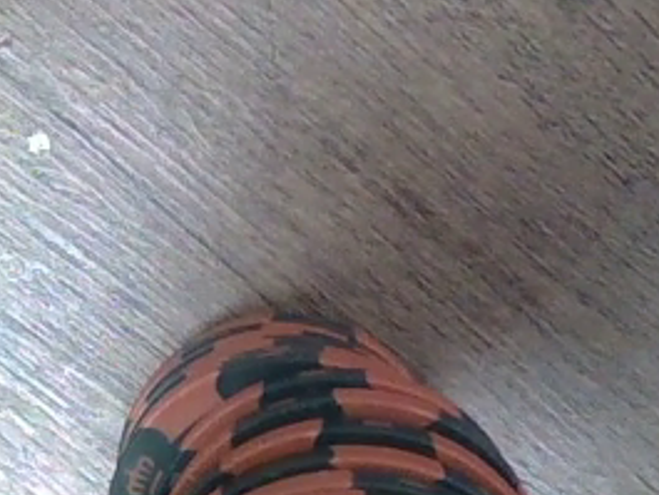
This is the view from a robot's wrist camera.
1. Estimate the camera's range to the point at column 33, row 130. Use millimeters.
120 millimeters
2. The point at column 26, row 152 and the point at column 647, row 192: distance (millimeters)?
78 millimeters
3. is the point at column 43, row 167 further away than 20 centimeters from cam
no
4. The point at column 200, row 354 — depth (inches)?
4.5 inches
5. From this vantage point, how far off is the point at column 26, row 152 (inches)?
4.8 inches
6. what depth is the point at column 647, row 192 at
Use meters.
0.121 meters
